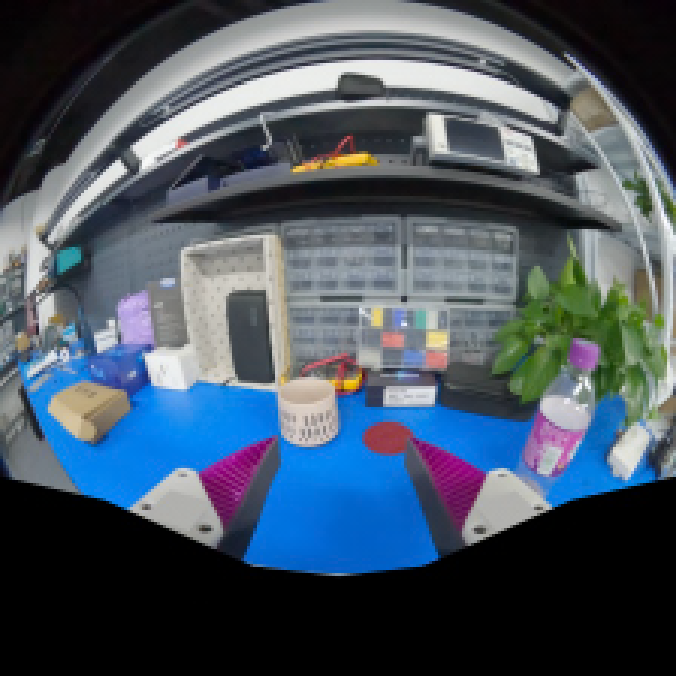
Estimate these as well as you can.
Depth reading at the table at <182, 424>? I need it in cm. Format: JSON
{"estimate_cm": 45.1}
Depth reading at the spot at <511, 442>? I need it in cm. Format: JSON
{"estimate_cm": 35.9}
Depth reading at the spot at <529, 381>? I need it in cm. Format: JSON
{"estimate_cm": 34.3}
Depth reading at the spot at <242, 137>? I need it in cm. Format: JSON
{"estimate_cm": 50.9}
